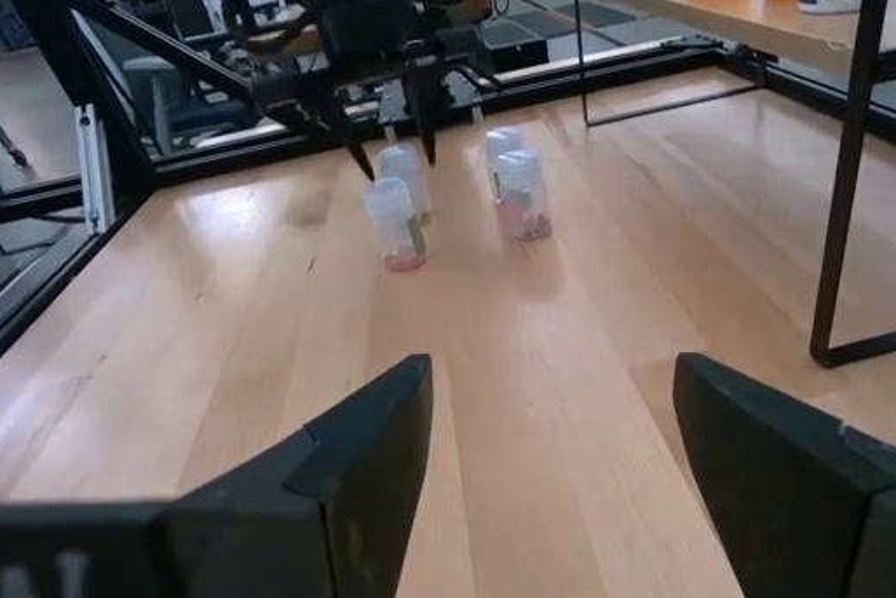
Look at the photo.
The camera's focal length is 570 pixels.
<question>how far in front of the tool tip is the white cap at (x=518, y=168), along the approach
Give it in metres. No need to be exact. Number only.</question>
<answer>0.31</answer>
